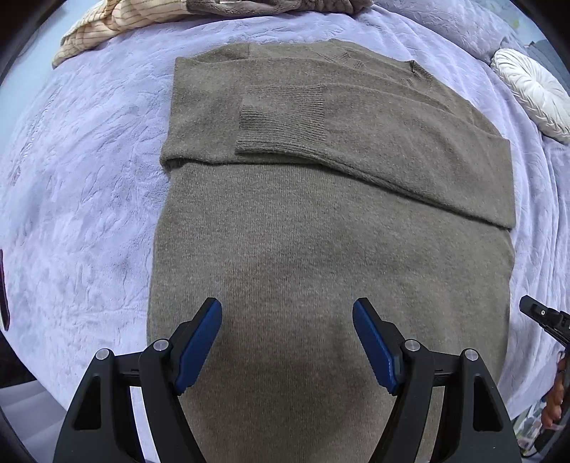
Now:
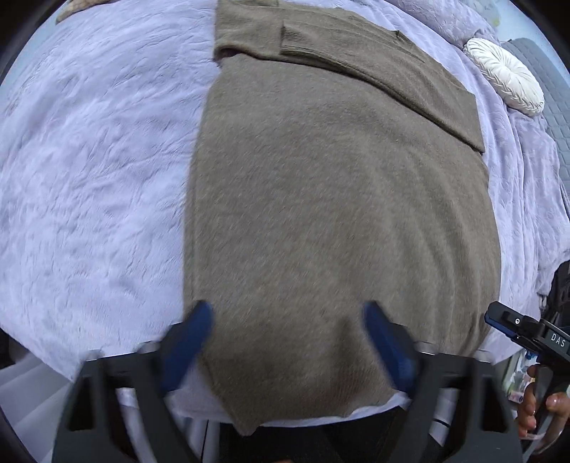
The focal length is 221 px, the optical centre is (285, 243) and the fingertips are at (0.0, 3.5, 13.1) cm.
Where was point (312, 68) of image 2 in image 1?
[278, 170]
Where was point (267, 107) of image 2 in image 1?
[210, 264]
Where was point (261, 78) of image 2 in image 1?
[209, 206]
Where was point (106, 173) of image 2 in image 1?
[91, 311]
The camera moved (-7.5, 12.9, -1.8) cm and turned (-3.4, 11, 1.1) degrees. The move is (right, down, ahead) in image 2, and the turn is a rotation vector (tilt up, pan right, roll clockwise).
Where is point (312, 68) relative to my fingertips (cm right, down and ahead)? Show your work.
Same point in image 1: (278, 170)
Lens distortion: too large to triangulate
Depth ≈ 19.2 cm
Right of the camera ≈ 3.0 cm
Down from the camera ≈ -19.9 cm
Offset = (right, down, depth) − fingertips = (3.0, -19.9, 19.2) − (0.0, 3.5, 13.1) = (3.0, -23.4, 6.1) cm
If I closed now, would that point be between the fingertips? no
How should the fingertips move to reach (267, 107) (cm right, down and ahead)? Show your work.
Same point in image 1: (210, 264)
Lens distortion: too large to triangulate
Depth ≈ 16.8 cm
Right of the camera ≈ -1.6 cm
Down from the camera ≈ -12.0 cm
Offset = (right, down, depth) − fingertips = (-1.6, -12.0, 16.8) − (0.0, 3.5, 13.1) = (-1.6, -15.5, 3.7) cm
If I closed now, would that point be between the fingertips? no
